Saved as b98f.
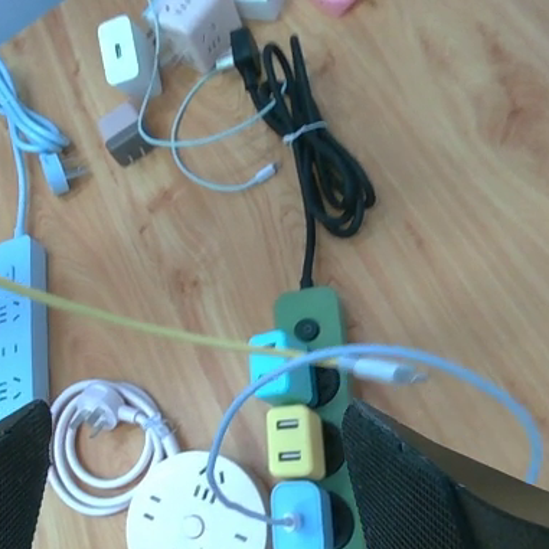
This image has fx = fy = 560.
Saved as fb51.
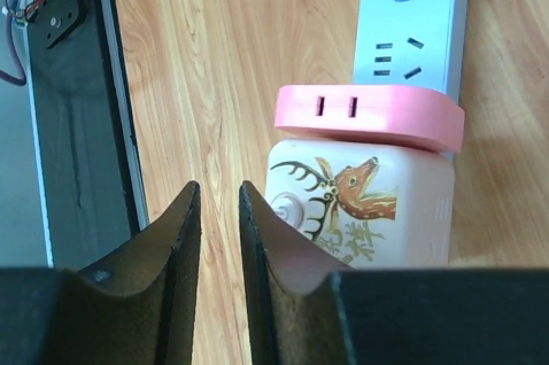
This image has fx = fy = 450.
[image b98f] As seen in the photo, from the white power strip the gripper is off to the right.
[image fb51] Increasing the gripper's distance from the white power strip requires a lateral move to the left.
